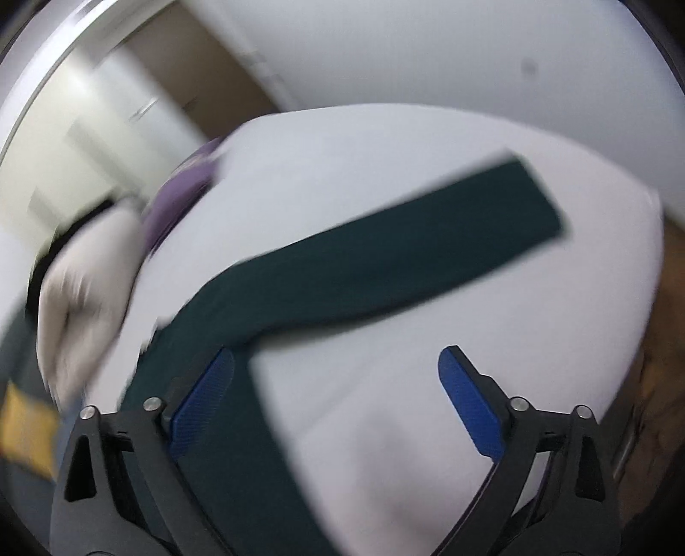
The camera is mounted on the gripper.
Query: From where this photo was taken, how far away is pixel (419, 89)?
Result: 98.3 cm
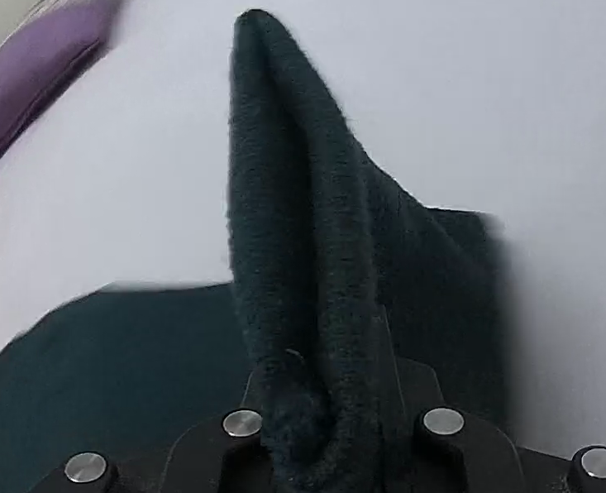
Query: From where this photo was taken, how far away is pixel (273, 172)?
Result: 8.2 cm
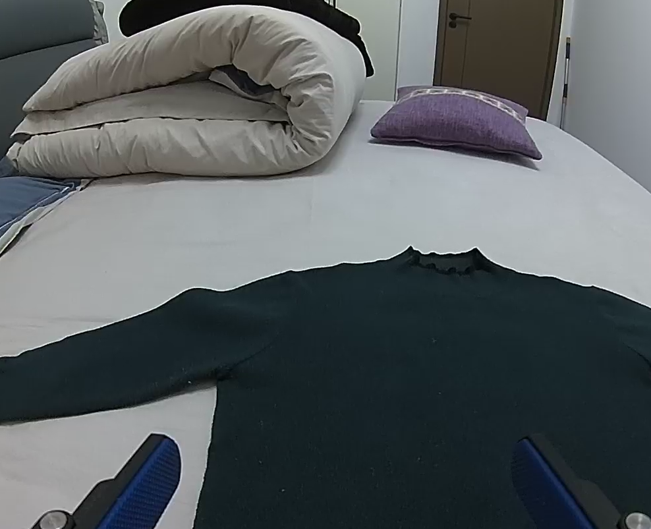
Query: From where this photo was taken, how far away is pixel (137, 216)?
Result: 66.1 cm
